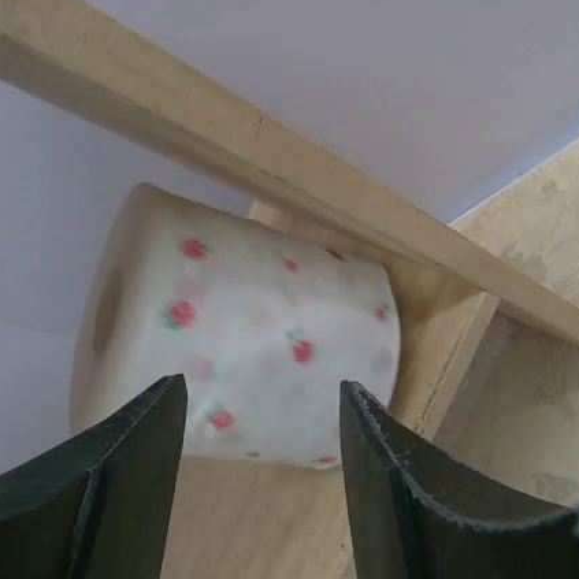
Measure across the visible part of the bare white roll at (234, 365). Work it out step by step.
Actual size ≈ 9.9 cm
Edge pixels: (213, 456), (268, 227)
Size in pixels = sqrt((268 - 213)^2 + (456 - 227)^2) = 236 px
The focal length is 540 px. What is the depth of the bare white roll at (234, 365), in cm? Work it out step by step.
Distance = focal length * actual size / size in pixels = 540 * 9.9 / 236 = 22.7 cm
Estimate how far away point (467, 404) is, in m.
0.45
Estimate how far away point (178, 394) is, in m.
0.13
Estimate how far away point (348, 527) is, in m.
0.25
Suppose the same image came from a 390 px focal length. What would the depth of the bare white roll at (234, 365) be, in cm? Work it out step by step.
Distance = focal length * actual size / size in pixels = 390 * 9.9 / 236 = 16.4 cm
